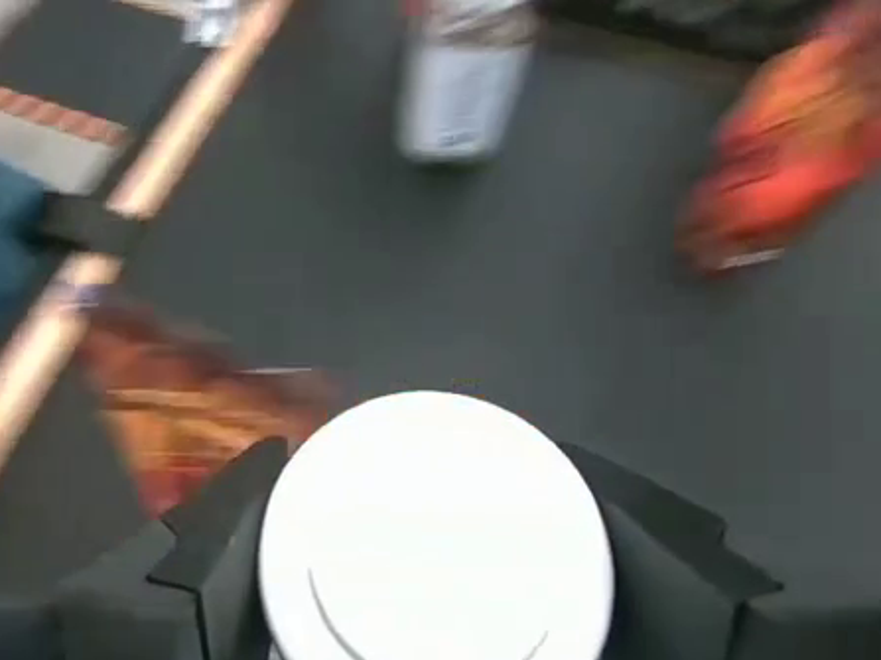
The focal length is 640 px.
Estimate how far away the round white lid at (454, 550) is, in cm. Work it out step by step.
Physical span ~ 4.3 cm
Edge pixels: (261, 550), (608, 550)
Span in the image = 608 - 261 = 347 px
Distance from the camera = focal length * physical span / span in the image = 640 * 4.3 / 347 = 7.9 cm
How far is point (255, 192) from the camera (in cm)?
34.1
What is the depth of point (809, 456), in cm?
29.1
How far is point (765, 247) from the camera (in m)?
0.317
